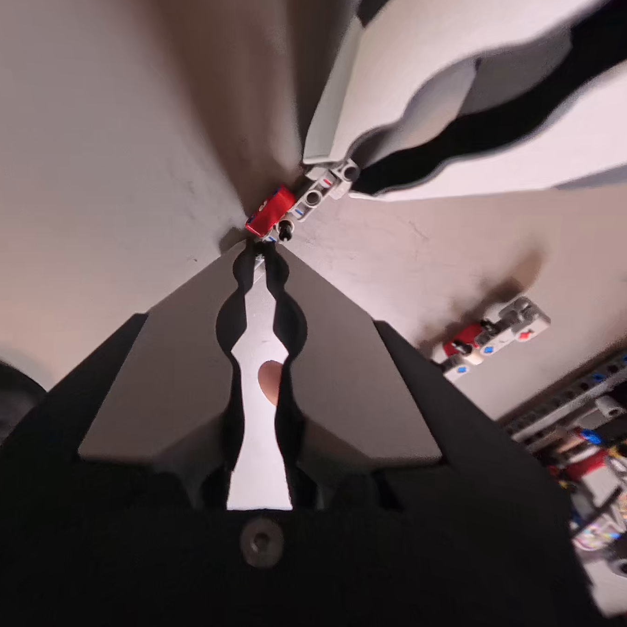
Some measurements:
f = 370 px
<question>Distance, point 507,44 to the partly built model located at 614,437? (in centimetres) Tell me briefly.</question>
<answer>22.1 centimetres</answer>
<question>Please estimate how far point 242,88 lies from point 190,89. (in centimetres) Tell me briefly.</question>
<answer>Just about 1.8 centimetres.</answer>
<question>How much further from the camera does the partly built model located at 614,437 appear to be than point 397,259? (in centimetres) Tell me briefly.</question>
<answer>5.0 centimetres behind.</answer>
<question>Now find how far point 625,232 is from point 397,259. (in centimetres) Tell me briefly.</question>
<answer>Close to 9.4 centimetres.</answer>
<question>I want to know how far point 376,414 is from the camera. (in centimetres) Answer in a sentence.</question>
<answer>Point 376,414 sits about 7.5 centimetres away.</answer>
<question>How far is point 507,44 from me, looking through this camera? (in centimetres) Tell me briefly.</question>
<answer>Maybe 7.2 centimetres.</answer>
<question>hey which is further back, point 129,248 or point 242,88
Tell me briefly.</question>
<answer>Looks like point 129,248.</answer>
<question>Can you tell how far point 625,232 is from the camera? (in centimetres) Answer in a sentence.</question>
<answer>The camera is 17.5 centimetres from point 625,232.</answer>
